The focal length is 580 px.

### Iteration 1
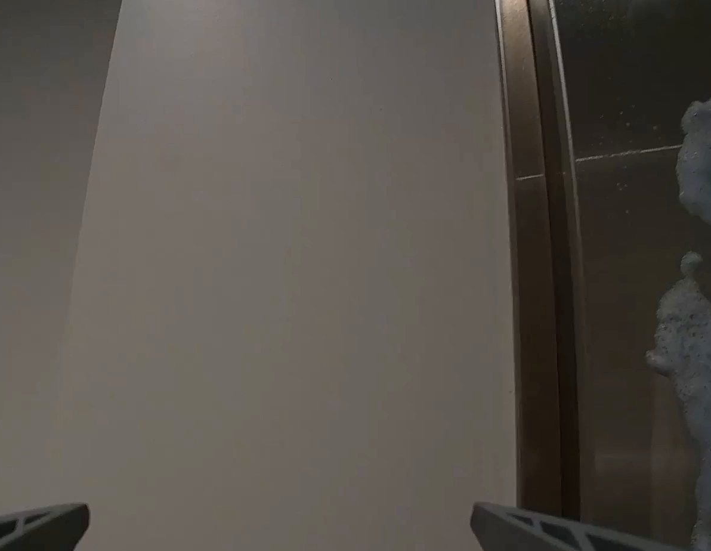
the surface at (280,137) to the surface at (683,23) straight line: 27.1 centimetres
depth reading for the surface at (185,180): 38.6 centimetres

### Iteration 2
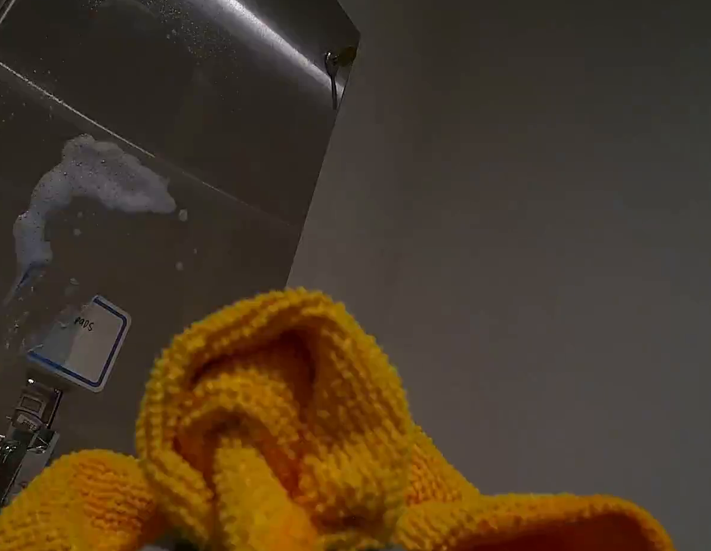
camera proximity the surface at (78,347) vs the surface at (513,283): The surface at (78,347)
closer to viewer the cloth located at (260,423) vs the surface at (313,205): The cloth located at (260,423)

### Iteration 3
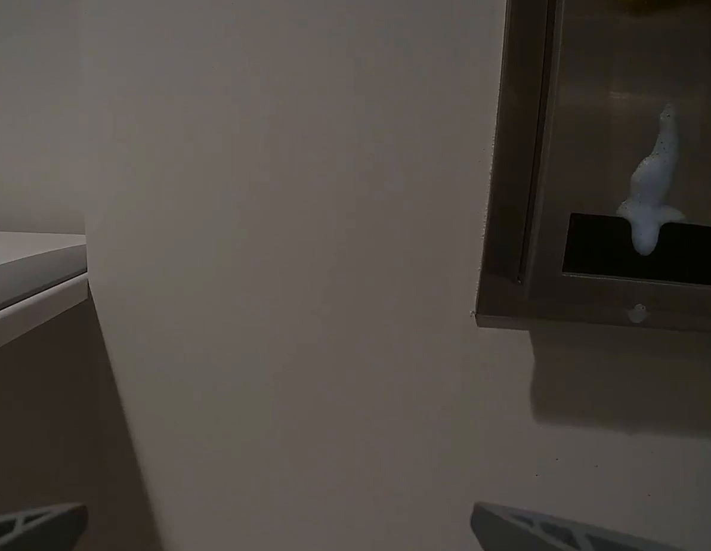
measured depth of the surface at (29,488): 74.1 centimetres
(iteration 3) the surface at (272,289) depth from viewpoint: 40.7 centimetres

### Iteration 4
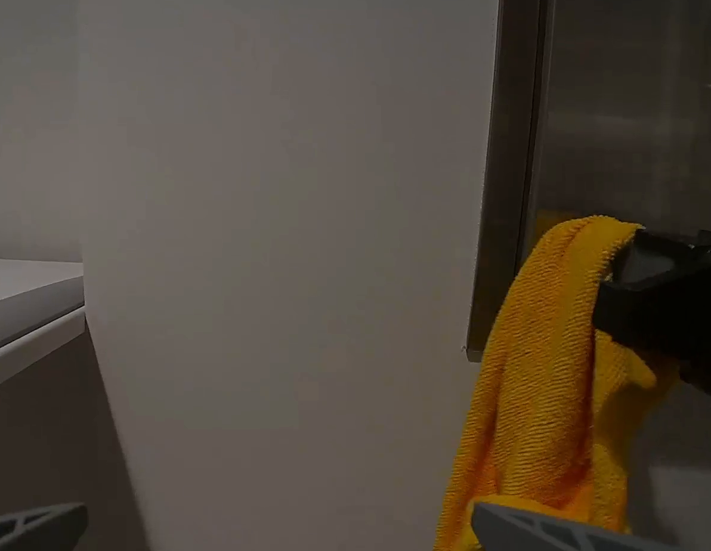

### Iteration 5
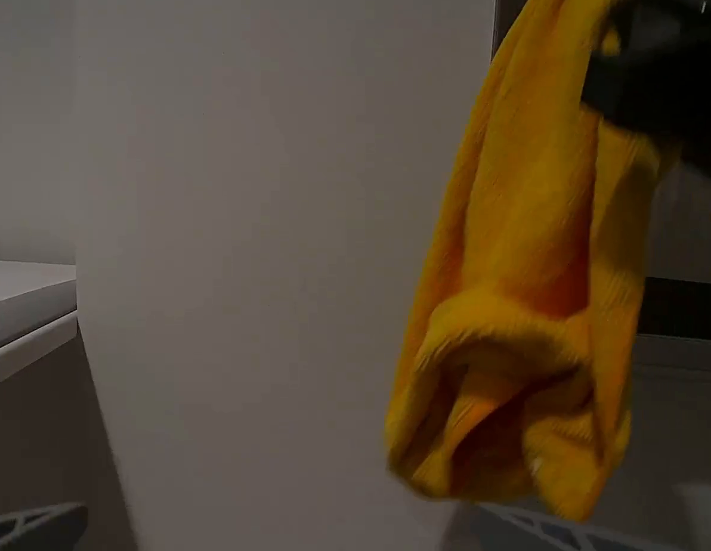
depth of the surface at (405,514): 42.4 centimetres
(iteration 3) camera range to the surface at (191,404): 42.5 centimetres
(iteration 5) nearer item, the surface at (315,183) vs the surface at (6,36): The surface at (315,183)
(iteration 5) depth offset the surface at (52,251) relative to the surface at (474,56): 28.7 centimetres
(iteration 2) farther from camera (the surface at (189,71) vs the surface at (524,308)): The surface at (524,308)
